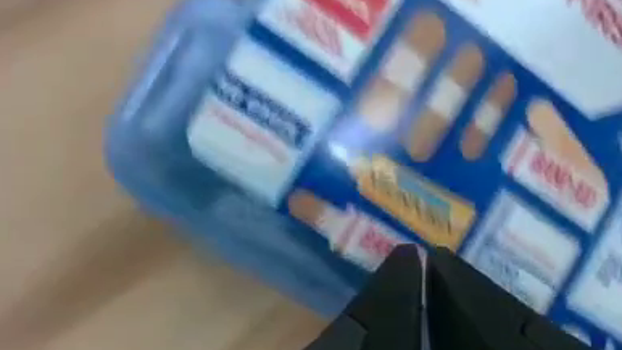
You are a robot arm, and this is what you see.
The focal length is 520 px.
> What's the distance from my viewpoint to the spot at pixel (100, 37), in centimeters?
approx. 14.2 cm
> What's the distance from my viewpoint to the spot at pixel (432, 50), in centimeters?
approx. 11.0 cm
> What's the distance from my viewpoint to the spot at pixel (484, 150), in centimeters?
approx. 11.3 cm
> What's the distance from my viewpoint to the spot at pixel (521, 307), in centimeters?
approx. 7.3 cm
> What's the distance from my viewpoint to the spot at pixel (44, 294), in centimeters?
approx. 14.0 cm
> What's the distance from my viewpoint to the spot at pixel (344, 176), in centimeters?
approx. 10.8 cm
